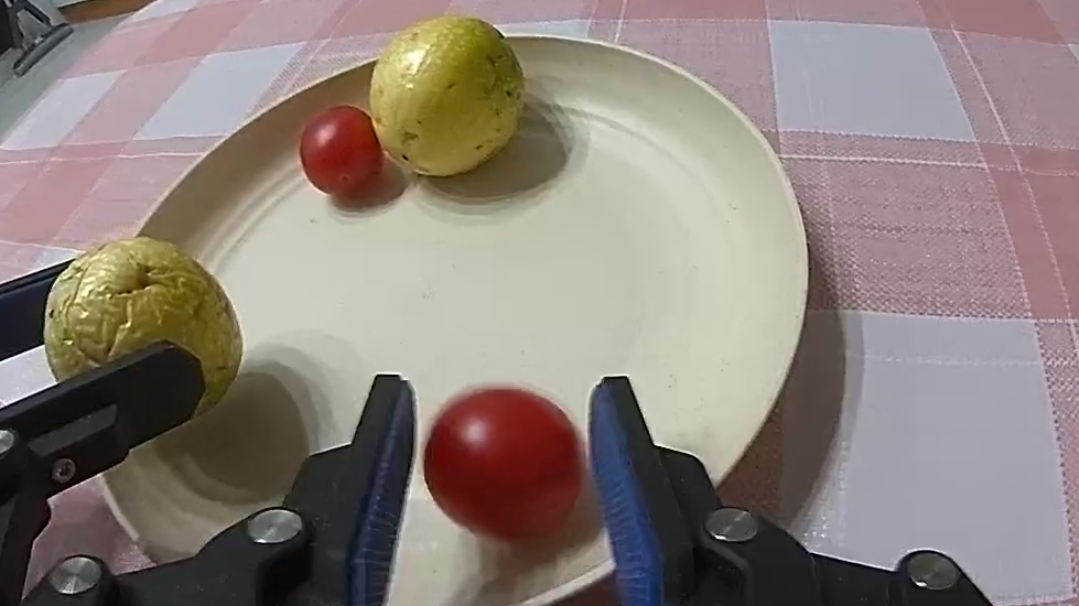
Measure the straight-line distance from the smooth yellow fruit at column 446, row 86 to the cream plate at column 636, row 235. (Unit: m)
0.067 m

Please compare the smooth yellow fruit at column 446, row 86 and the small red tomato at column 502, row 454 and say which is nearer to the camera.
the small red tomato

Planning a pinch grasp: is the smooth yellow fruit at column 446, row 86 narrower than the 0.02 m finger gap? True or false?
false

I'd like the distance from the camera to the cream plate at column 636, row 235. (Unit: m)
0.182 m

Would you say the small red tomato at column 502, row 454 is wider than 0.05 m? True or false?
false

